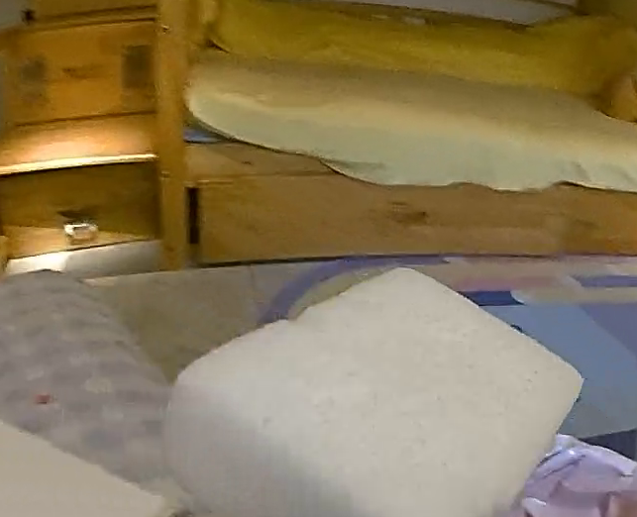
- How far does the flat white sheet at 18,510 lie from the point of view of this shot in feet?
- I'd estimate 0.7 ft.
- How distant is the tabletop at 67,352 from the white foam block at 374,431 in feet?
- The distance is about 0.9 ft.
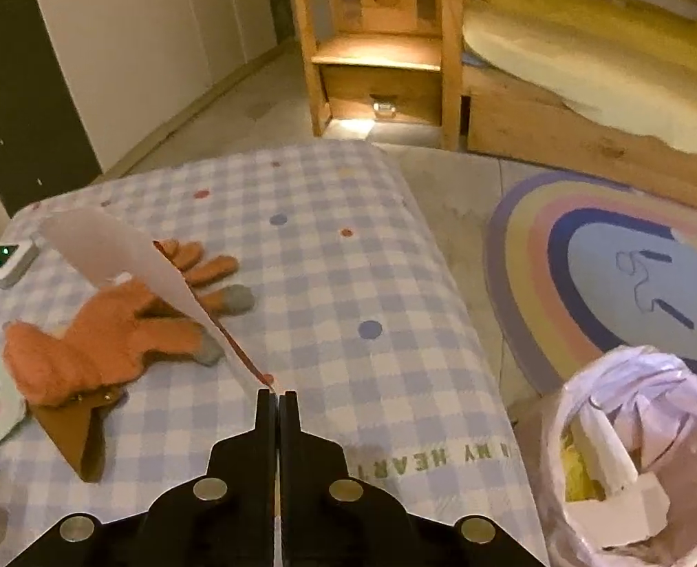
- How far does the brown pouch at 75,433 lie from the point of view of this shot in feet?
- I'd estimate 0.6 ft.
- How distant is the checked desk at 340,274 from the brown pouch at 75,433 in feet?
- The distance is about 0.7 ft.
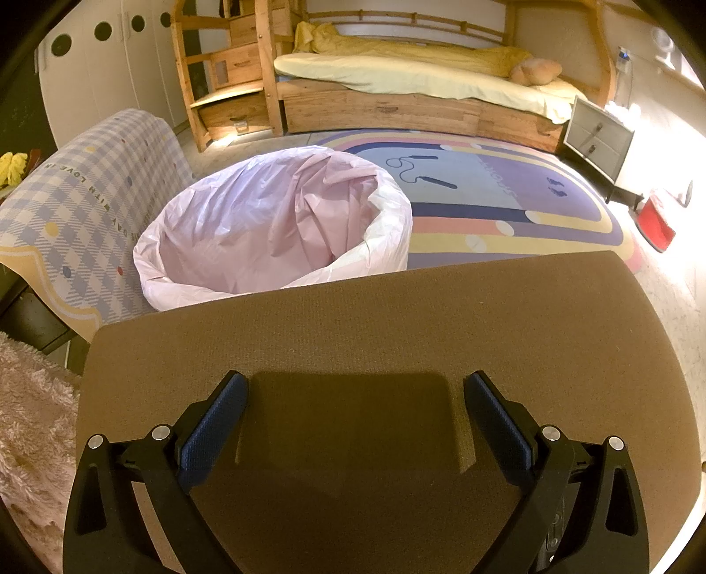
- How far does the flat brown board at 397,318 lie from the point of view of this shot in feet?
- I'd estimate 0.4 ft.
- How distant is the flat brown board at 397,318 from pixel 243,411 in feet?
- The distance is about 0.3 ft.
